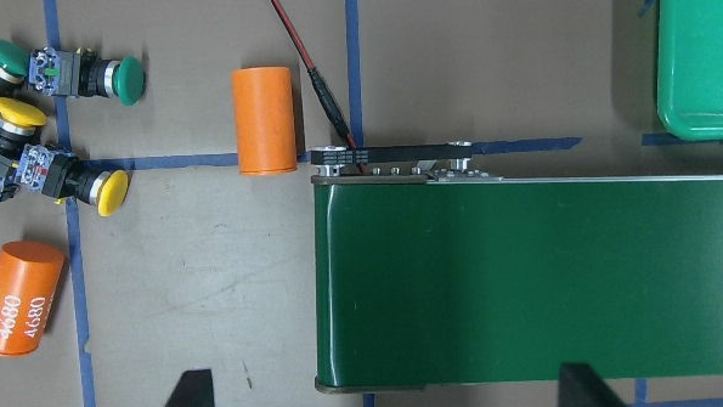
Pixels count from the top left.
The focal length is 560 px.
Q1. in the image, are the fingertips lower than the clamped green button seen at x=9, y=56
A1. Yes.

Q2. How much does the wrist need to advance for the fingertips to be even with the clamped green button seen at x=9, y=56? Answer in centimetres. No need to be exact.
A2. Looking down the gripper's axis, the fingertips are behind the clamped green button seen at x=9, y=56 by 30cm.

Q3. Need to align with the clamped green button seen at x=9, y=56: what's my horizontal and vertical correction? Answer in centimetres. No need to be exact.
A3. Aligning the claw with the clamped green button seen at x=9, y=56 in the gripper's own frame takes 27cm to the left and 12cm up.

